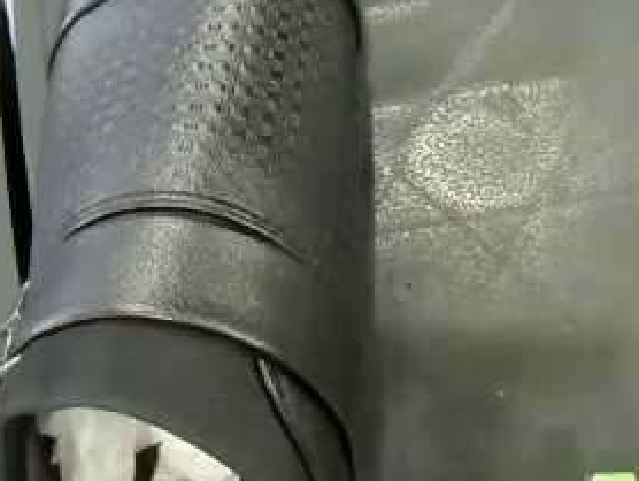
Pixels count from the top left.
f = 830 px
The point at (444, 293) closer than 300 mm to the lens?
yes
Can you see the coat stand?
no
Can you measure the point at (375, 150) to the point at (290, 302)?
About 89 mm, straight-line.
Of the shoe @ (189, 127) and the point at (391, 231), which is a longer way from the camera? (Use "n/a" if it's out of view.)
It's the point at (391, 231).
